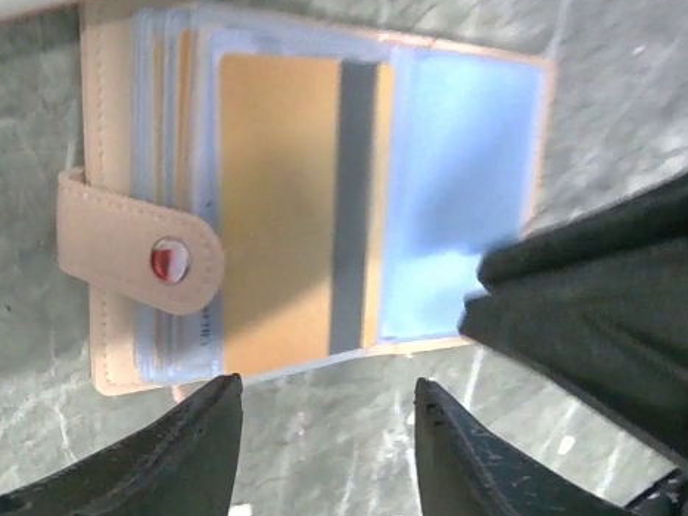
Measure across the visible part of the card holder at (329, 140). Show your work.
Real span ≈ 9.7 cm
Opposite edges: (311, 365), (317, 23)
Span in the image = √((317 − 311)² + (365 − 23)²) = 342 px
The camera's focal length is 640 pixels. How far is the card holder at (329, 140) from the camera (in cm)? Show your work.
Distance = focal length × real span / span in the image = 640 × 9.7 / 342 = 18.2 cm
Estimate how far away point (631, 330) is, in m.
0.17
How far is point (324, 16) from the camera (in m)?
0.18
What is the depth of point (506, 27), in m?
0.21
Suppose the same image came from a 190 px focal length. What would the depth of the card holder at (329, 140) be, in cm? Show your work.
Distance = focal length × real span / span in the image = 190 × 9.7 / 342 = 5.4 cm
